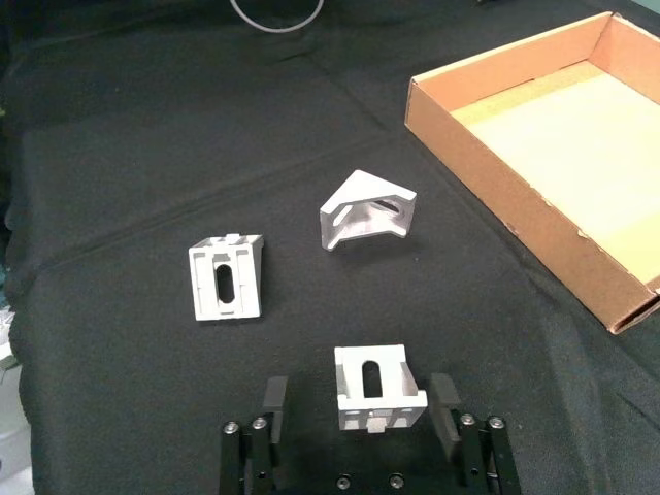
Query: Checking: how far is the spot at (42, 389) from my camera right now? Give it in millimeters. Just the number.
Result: 207
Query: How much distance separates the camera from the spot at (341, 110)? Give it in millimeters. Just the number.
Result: 328
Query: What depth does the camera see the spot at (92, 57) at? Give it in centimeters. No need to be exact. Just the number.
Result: 37
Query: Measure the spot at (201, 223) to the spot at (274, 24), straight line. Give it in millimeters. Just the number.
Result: 250
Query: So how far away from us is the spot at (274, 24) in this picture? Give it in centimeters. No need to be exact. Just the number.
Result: 40
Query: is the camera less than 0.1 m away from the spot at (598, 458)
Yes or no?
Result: no
